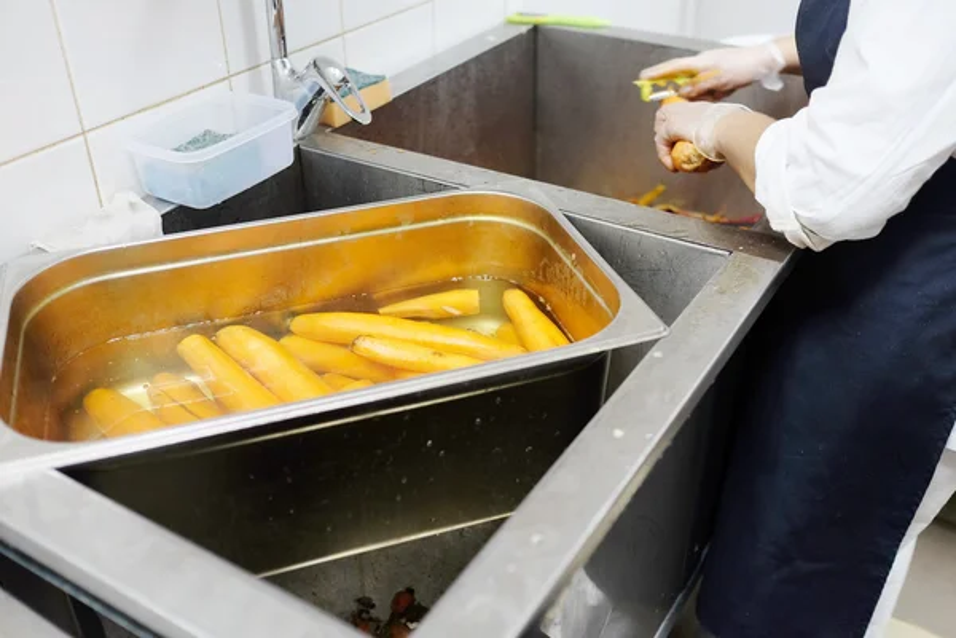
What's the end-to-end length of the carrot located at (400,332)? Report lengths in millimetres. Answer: approx. 200 mm
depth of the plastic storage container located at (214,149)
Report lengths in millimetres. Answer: approx. 1165 mm
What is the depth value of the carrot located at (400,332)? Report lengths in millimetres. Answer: approx. 1129 mm
